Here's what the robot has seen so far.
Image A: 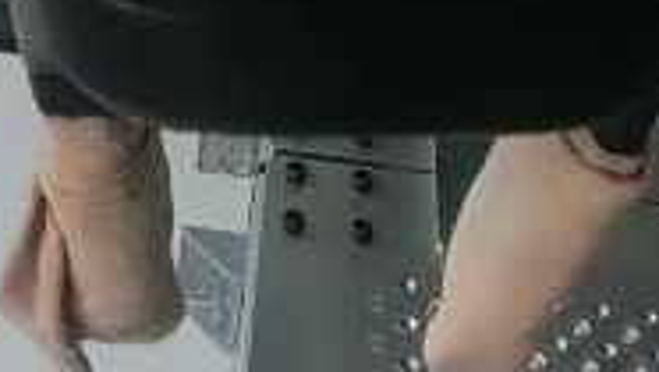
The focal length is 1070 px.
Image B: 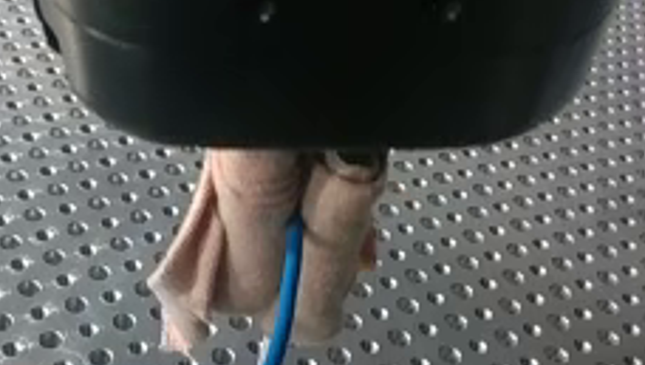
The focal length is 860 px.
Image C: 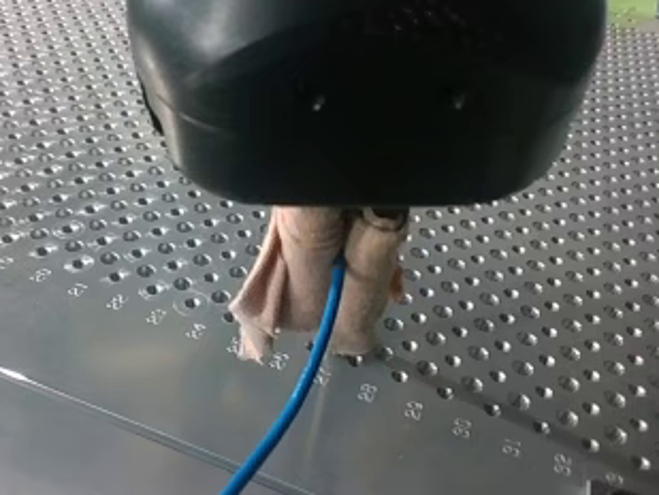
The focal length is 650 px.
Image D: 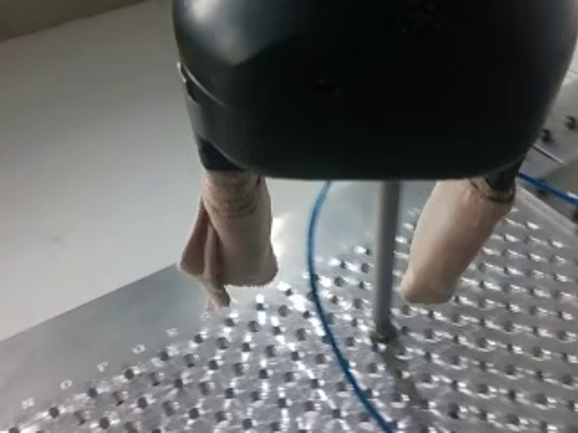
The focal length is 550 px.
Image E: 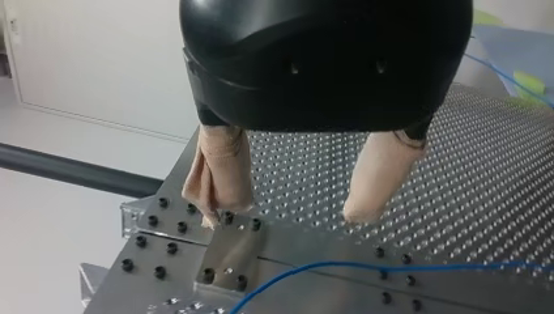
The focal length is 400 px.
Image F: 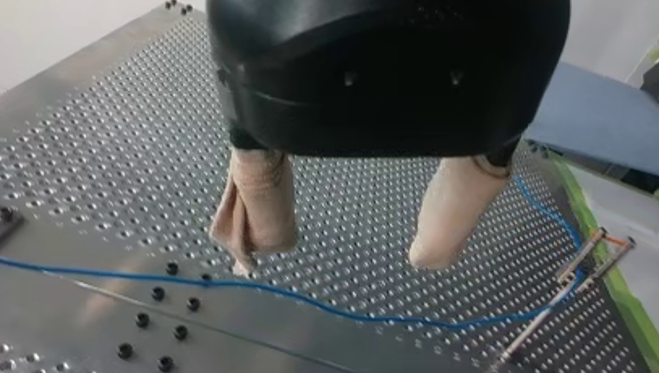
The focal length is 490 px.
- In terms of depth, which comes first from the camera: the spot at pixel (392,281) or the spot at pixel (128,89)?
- the spot at pixel (392,281)
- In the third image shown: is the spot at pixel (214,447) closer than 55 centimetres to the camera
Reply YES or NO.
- YES
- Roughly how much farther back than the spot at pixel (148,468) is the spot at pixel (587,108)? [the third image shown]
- 30.5 centimetres
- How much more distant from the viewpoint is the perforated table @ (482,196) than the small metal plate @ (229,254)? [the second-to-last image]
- 19.5 centimetres
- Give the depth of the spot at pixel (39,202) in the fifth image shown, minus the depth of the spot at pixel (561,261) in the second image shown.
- 91.2 centimetres
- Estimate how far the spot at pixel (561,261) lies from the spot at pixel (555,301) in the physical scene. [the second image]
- 3.1 centimetres
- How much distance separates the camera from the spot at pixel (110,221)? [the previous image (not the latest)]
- 130.4 centimetres
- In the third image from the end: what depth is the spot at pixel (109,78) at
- 193.2 centimetres
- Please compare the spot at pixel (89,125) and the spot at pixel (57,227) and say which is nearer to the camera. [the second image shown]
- the spot at pixel (57,227)
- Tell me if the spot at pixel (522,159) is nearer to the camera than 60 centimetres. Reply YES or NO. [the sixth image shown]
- NO
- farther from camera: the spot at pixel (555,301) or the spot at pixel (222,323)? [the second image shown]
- the spot at pixel (555,301)
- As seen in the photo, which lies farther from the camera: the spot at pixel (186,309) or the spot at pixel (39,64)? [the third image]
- the spot at pixel (39,64)
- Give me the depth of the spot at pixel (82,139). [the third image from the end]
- 167.7 centimetres
